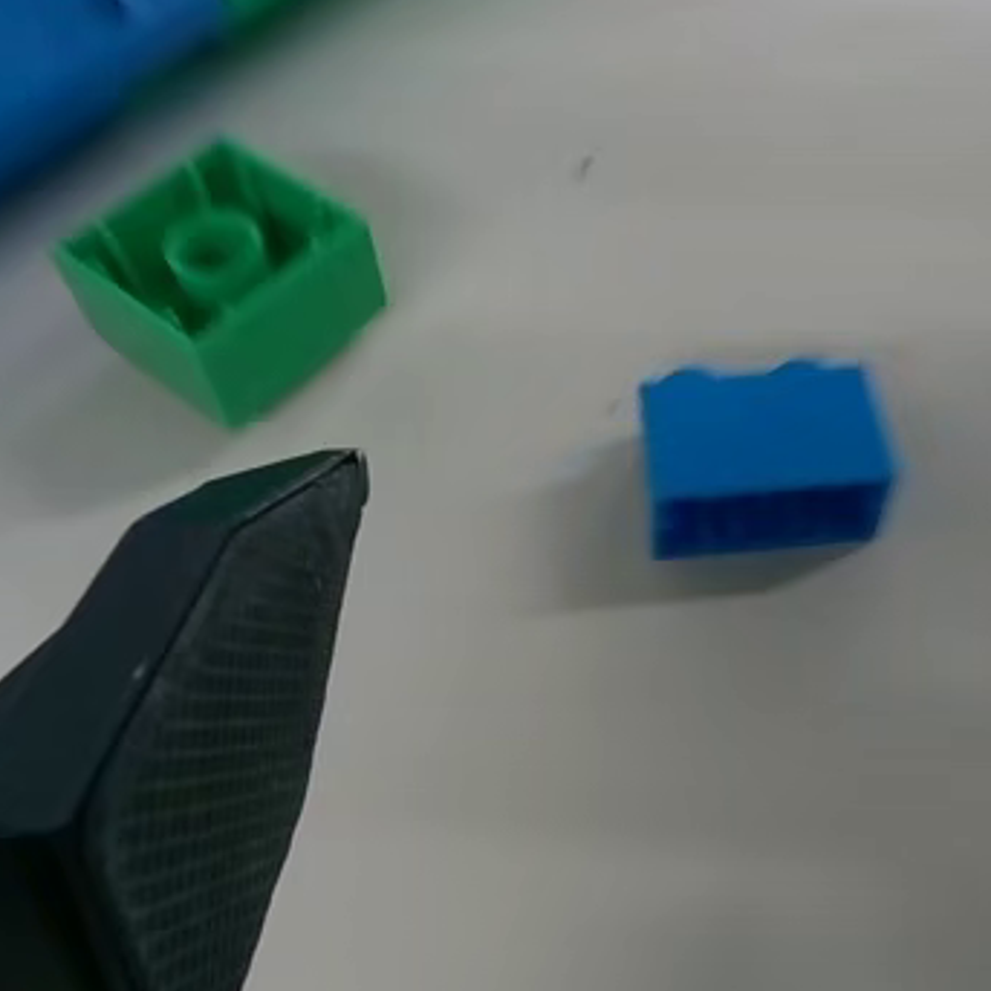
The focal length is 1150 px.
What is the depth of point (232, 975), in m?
0.072
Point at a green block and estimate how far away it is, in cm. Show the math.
Location: (226, 278)
Endpoints: (122, 355), (343, 207)
Apparent size = √((343 − 122)² + (355 − 207)²) = 266 px
Actual size ≈ 4.2 cm
Distance = focal length × actual size ÷ apparent size = 1150 × 4.2 ÷ 266 = 18.2 cm
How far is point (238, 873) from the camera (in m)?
0.072
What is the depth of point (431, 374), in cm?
18.1
